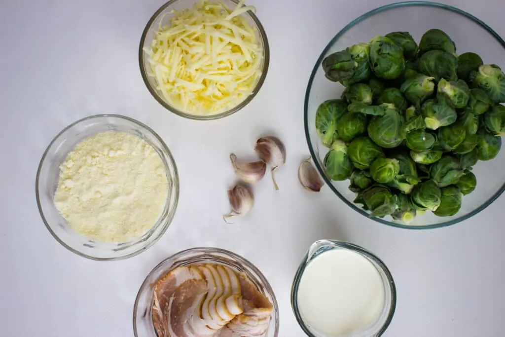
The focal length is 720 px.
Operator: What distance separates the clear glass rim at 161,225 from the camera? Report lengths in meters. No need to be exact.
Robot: Somewhere near 0.57m.
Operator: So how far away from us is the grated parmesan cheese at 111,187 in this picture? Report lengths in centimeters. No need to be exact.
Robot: 56cm from the camera.
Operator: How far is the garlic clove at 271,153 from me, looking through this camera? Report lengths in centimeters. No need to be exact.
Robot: About 57cm from the camera.
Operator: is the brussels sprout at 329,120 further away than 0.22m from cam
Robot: Yes.
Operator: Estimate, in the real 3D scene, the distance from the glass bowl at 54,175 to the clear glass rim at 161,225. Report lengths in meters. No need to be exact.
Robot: 0.10m or so.
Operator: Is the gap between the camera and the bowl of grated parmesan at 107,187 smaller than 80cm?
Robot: Yes.
